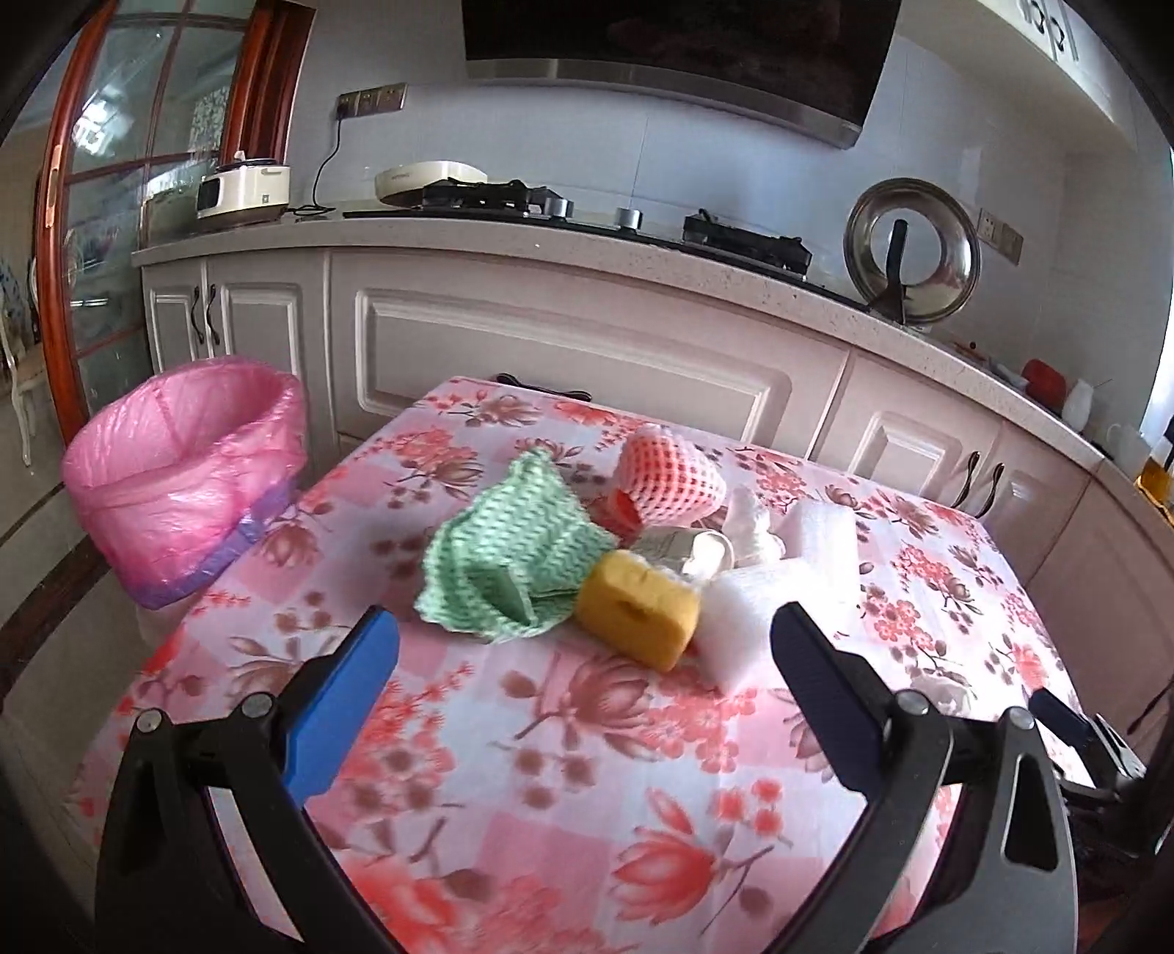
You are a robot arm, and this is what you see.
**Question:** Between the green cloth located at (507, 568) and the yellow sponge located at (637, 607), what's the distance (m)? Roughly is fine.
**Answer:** 0.07 m

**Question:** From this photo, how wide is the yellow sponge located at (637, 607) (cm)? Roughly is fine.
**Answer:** 6 cm

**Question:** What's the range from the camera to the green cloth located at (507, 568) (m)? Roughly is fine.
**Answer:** 0.23 m

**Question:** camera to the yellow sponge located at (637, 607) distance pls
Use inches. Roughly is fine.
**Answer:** 9 in

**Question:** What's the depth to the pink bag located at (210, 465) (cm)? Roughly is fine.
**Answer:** 22 cm

